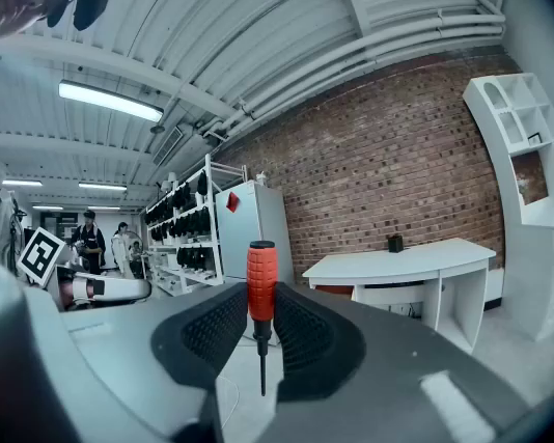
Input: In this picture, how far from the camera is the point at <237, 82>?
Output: approximately 1.5 m
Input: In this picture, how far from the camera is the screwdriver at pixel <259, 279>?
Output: approximately 0.1 m
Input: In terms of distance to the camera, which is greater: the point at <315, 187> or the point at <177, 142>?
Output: the point at <177, 142>
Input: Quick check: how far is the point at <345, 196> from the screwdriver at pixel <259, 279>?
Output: approximately 1.5 m
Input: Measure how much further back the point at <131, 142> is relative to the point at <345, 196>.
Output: approximately 0.5 m
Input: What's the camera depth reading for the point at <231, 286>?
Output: approximately 0.1 m
